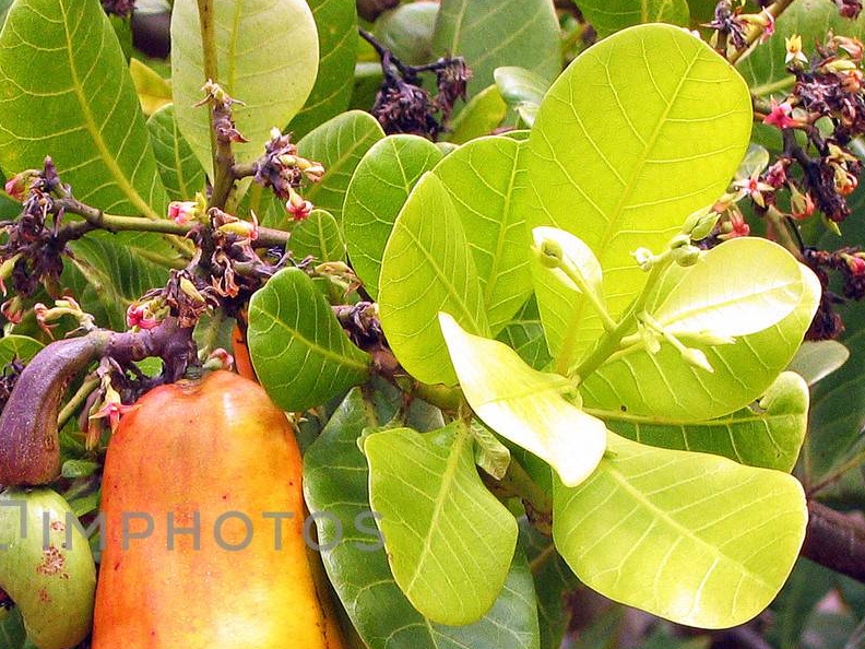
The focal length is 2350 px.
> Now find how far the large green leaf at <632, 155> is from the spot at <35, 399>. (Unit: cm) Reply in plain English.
Between the spot at <35, 399> and the large green leaf at <632, 155>, the distance is 11 cm.
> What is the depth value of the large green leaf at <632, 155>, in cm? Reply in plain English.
The large green leaf at <632, 155> lies at roughly 41 cm from the camera.
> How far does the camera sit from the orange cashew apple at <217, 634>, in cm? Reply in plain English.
The orange cashew apple at <217, 634> has a depth from the camera of 41 cm.
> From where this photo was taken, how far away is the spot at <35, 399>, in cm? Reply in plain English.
From the lens, the spot at <35, 399> is about 42 cm away.
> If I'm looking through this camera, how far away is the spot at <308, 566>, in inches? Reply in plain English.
The spot at <308, 566> lies at roughly 17 in from the camera.
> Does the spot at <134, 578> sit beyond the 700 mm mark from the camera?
No
